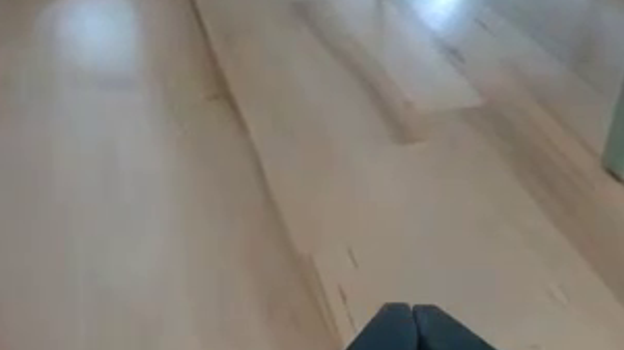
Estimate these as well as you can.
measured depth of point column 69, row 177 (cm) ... 32
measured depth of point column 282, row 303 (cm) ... 25
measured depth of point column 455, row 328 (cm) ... 9
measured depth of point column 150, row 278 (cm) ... 26
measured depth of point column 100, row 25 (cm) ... 46
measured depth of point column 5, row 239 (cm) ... 28
